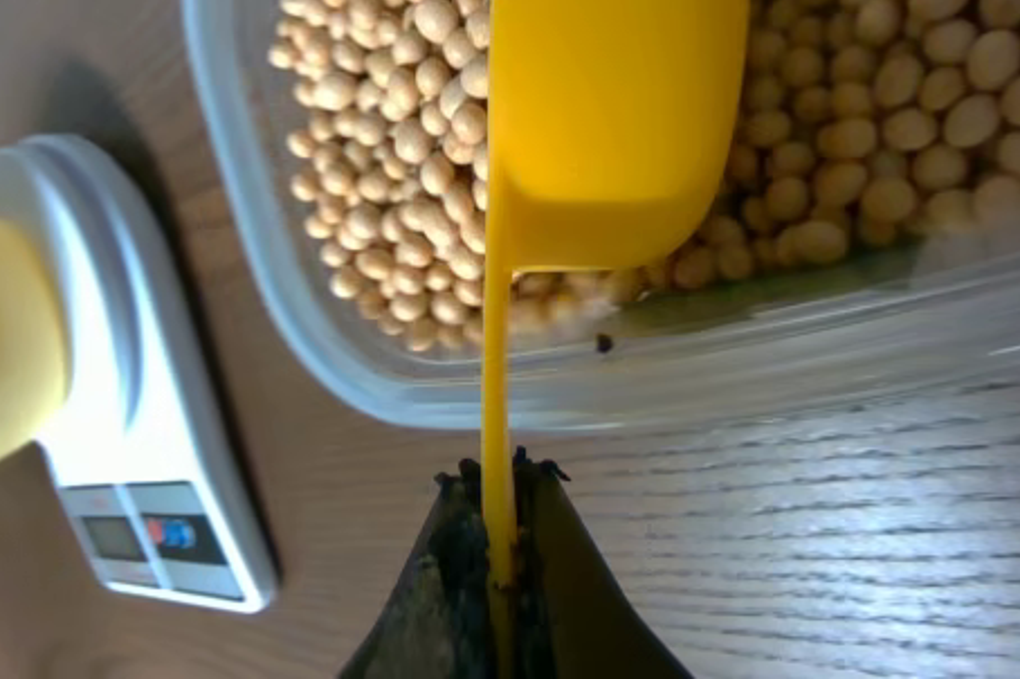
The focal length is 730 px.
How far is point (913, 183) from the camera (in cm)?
10.0
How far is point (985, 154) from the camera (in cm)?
9.4
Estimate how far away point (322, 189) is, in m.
0.15
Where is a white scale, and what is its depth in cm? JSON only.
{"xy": [133, 439], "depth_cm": 31.1}
